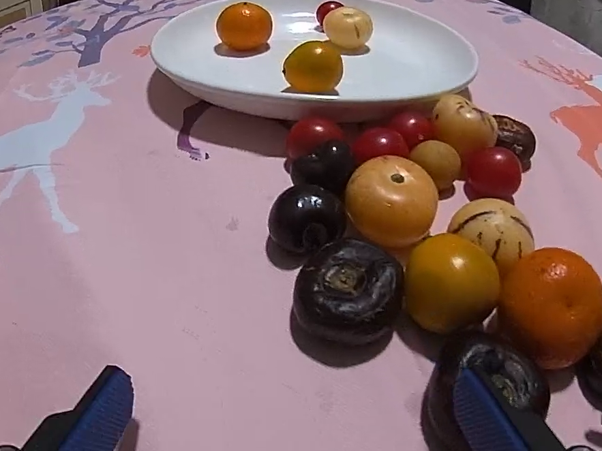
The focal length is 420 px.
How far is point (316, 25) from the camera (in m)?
0.37
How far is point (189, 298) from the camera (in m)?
0.17
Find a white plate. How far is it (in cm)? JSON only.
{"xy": [414, 58], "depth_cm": 32.8}
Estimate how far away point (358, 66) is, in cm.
31.2
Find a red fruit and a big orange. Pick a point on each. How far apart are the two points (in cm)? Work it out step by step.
Red fruit: pixel (311, 133), depth ≈ 21.1 cm
Big orange: pixel (554, 296), depth ≈ 12.5 cm
Offset across the image ≈ 11.2 cm
Depth offset = 21.1 - 12.5 = 8.6 cm
Distance = √(offset across the image² + depth offset²) = √(11.2² + 8.6²) = 14.1 cm
